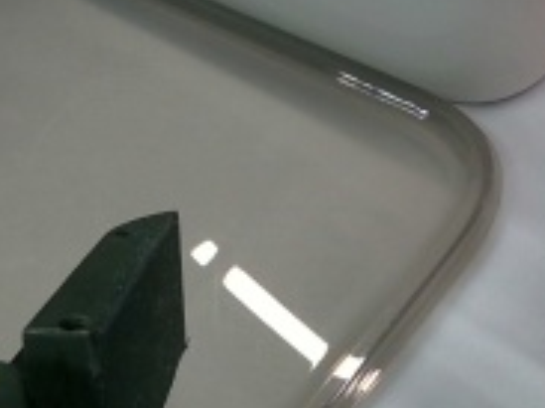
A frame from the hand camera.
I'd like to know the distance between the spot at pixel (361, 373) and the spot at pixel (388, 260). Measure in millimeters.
Roughly 31 millimeters.
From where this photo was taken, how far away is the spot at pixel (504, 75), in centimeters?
Roughly 17.8 centimeters.
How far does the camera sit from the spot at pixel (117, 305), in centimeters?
It's roughly 7.4 centimeters from the lens.
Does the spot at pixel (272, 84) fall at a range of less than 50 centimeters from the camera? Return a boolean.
true
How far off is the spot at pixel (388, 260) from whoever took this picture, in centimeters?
About 16.4 centimeters from the camera.
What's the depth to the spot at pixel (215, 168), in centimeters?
Close to 19.7 centimeters.
